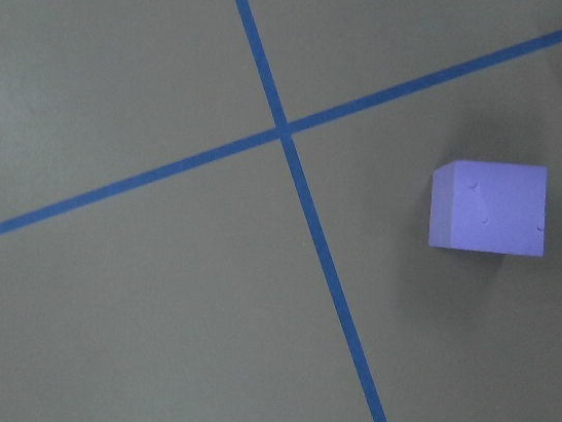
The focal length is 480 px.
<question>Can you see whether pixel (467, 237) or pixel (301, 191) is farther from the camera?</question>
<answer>pixel (301, 191)</answer>
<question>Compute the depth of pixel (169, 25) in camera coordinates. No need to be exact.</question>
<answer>409mm</answer>
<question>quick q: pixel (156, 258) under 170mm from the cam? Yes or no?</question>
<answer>no</answer>
